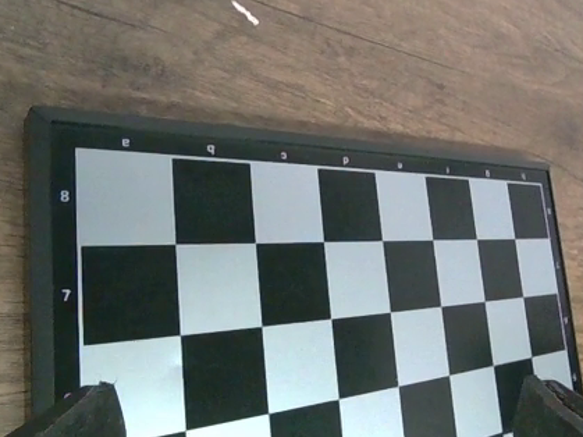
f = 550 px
Query: Which way, and how far, should the hand shift sideways to be centered on the board at 316,316?
Result: Left: 0.1cm.
Query: Along the direction of approach, how far does the board at 316,316 lie ahead of the tips?
Result: 11.0cm.
